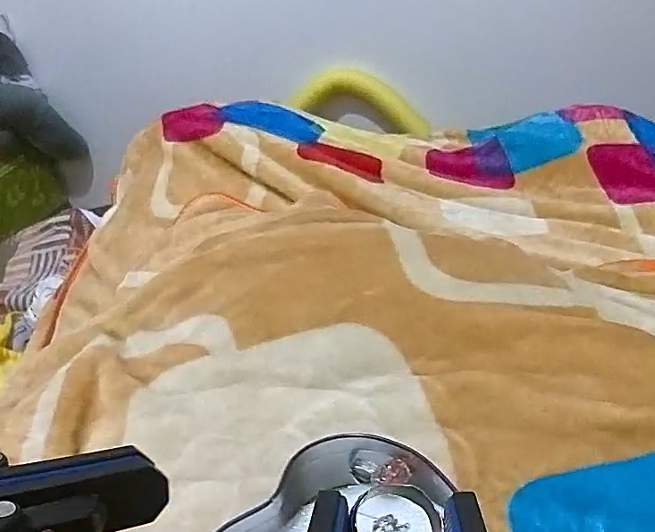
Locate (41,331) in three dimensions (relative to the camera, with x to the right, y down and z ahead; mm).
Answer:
(-356, 65, 617)

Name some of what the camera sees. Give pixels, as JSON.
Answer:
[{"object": "dark band", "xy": [396, 529]}]

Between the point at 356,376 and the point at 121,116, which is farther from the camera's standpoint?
the point at 121,116

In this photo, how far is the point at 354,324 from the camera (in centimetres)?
31.9

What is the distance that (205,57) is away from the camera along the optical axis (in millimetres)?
1477

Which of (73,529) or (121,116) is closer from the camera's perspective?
(73,529)

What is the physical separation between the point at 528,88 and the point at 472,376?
48.09 inches

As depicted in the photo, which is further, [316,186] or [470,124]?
[470,124]

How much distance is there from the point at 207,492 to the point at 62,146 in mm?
1725

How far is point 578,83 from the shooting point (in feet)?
4.08

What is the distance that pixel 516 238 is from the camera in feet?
1.72

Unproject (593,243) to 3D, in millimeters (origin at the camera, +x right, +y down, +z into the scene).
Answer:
(255, -30, 493)

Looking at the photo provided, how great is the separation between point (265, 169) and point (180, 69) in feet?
3.47

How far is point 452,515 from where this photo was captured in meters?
0.10

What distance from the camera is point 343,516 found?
10.4 centimetres

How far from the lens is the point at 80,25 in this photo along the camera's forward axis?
149.9 centimetres

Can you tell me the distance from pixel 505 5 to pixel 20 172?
4.905 feet

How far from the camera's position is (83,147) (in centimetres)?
172.9
